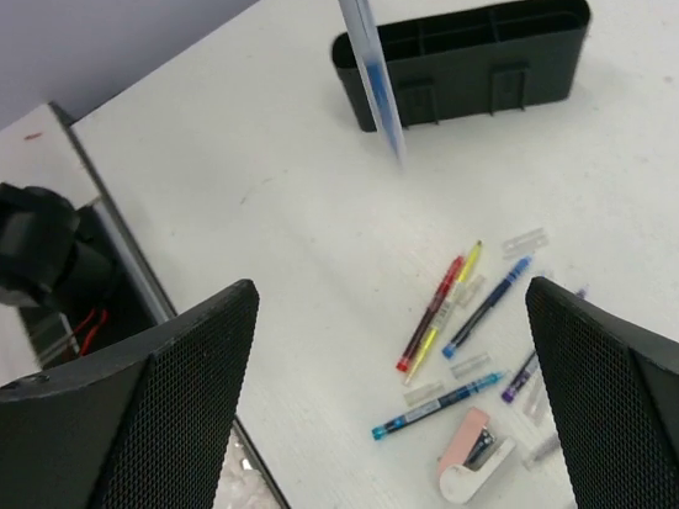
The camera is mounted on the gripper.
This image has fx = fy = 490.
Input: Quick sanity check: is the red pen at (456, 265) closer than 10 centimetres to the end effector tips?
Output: no
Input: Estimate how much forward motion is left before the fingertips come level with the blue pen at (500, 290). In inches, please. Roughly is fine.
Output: about 6 inches
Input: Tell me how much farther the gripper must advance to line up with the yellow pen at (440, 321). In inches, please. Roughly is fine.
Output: about 5 inches
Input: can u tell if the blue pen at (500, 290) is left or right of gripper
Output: right
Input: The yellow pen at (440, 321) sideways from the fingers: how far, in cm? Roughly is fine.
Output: right: 4 centimetres
